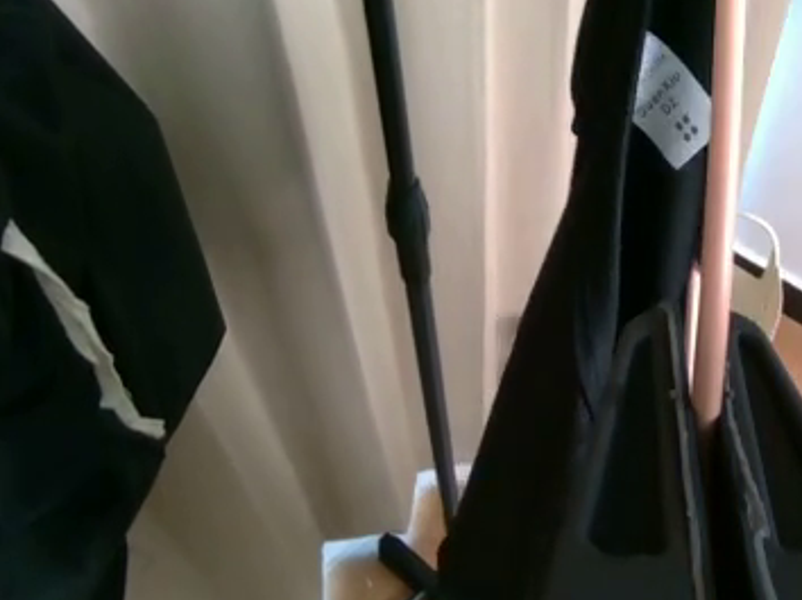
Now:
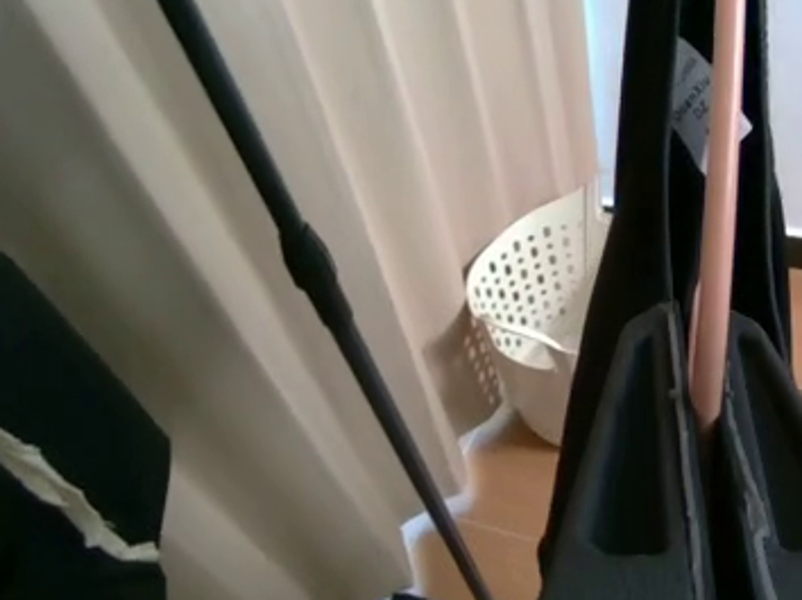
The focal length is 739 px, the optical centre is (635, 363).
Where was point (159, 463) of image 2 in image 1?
[207, 347]
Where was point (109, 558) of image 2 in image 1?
[119, 423]
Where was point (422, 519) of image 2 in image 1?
[433, 473]
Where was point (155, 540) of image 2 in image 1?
[170, 418]
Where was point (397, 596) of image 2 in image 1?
[388, 536]
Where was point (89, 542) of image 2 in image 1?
[104, 403]
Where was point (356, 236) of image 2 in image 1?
[476, 199]
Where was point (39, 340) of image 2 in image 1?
[147, 202]
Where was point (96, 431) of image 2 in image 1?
[163, 299]
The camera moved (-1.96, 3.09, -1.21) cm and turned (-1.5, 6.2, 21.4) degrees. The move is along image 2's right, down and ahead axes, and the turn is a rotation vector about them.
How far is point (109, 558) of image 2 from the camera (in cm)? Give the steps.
In image 1: (119, 423)
Lens distortion: small
Without the rotation = (119, 423) rotated by (1.5, -6.2, -21.4) degrees = (56, 622)
Parallax in y = 622 - 558 = 64 px
Pixels from centre = 622 - 363 = 259 px
Depth = (focal length * move down - pixels from centre * move ahead) / parallax = (739 * 3.09 - 259 * (-1.21)) / 64 = (2283.51 - (-313.39)) / 64 = 2596.9 / 64 = 40.6 cm
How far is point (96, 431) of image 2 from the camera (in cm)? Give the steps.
In image 1: (163, 299)
Lens distortion: small
Without the rotation = (163, 299) rotated by (1.5, -6.2, -21.4) degrees = (50, 481)
Parallax in y = 481 - 431 = 50 px
Pixels from centre = 481 - 363 = 118 px
Depth = (focal length * move down - pixels from centre * move ahead) / parallax = (739 * 3.09 - 118 * (-1.21)) / 50 = (2283.51 - (-142.78)) / 50 = 2426.29 / 50 = 48.5 cm
